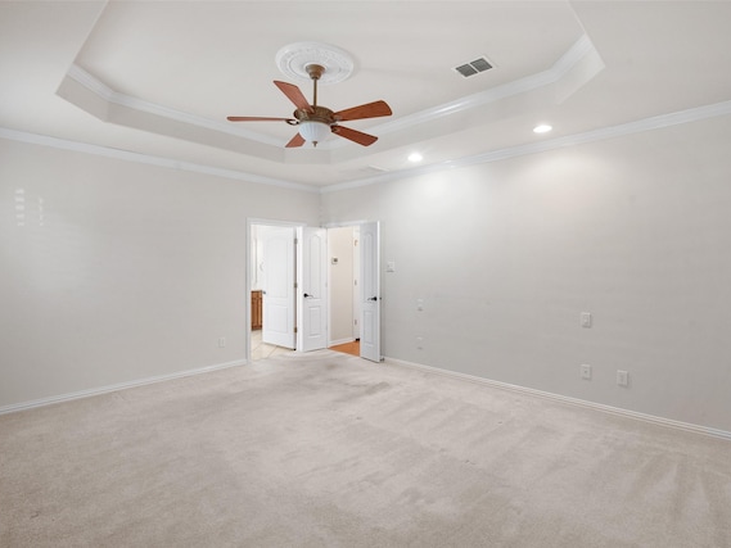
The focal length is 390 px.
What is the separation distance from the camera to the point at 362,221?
602 cm

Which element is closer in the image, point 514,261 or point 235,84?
point 235,84

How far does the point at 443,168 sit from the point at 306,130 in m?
2.63

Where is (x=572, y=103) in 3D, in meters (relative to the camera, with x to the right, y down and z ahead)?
(1.70, -1.40, 3.18)

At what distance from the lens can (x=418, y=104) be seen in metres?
3.94

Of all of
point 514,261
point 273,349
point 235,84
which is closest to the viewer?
point 235,84

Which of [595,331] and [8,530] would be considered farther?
[595,331]

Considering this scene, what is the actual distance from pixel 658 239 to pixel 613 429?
1.72 m

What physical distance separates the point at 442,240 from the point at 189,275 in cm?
331

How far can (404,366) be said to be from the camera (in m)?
5.50

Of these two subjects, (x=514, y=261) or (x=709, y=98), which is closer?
(x=709, y=98)

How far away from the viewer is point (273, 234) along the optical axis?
688 cm

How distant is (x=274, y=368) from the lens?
5.47 m

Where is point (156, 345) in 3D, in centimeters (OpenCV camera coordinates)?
(-255, 88, 490)

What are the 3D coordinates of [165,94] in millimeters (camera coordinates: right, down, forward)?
(-1870, -1682, 3757)

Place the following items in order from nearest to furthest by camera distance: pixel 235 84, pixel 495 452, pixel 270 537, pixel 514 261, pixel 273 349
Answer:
pixel 270 537, pixel 495 452, pixel 235 84, pixel 514 261, pixel 273 349

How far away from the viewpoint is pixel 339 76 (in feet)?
10.7

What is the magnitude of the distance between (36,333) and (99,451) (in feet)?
5.98

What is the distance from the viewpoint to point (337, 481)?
8.45ft

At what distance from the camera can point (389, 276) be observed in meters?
5.71

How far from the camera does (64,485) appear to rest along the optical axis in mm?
2596

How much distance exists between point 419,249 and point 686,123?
119 inches

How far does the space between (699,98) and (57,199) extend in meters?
5.99
